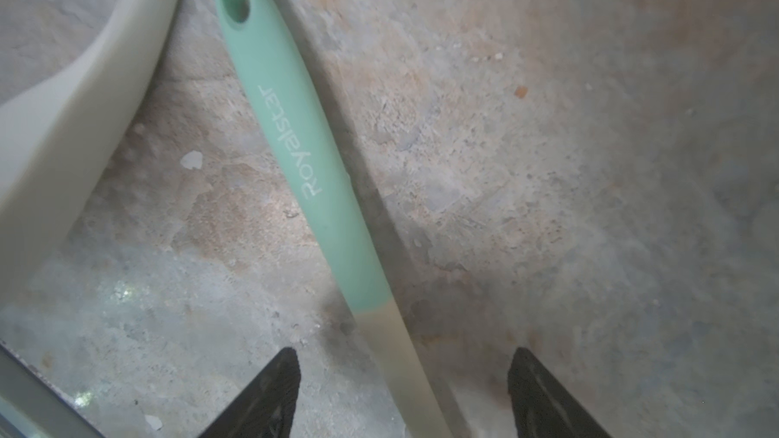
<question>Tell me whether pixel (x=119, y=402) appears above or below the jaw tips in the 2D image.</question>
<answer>below</answer>
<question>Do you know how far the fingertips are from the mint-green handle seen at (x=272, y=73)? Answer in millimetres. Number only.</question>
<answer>94</answer>
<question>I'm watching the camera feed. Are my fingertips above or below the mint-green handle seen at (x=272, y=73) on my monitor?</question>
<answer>below</answer>
